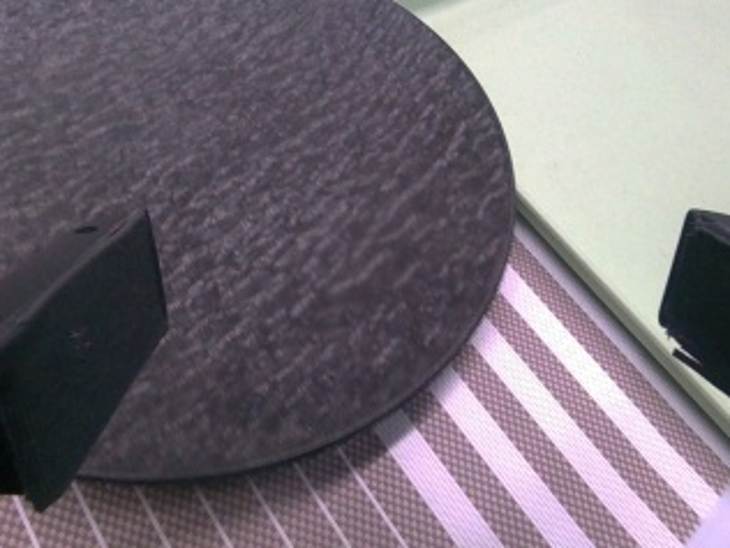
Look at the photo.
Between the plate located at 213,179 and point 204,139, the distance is 1.8 cm.
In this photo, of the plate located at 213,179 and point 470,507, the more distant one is the plate located at 213,179.
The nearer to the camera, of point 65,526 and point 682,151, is point 65,526.
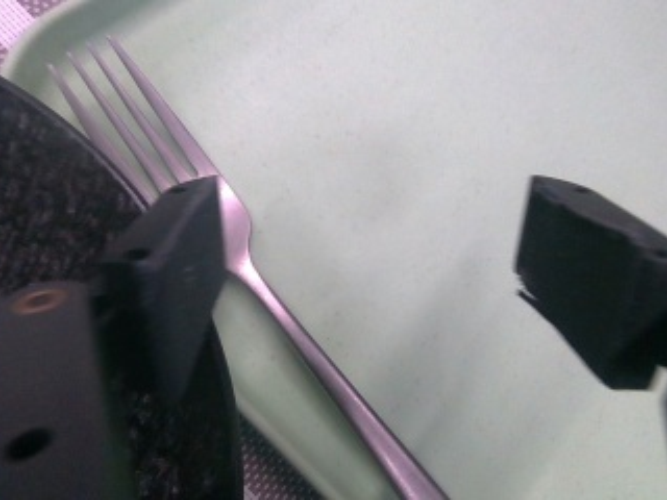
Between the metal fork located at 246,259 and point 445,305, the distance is 6.2 cm.
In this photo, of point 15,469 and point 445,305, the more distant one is point 445,305.
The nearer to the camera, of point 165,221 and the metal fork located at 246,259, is point 165,221.
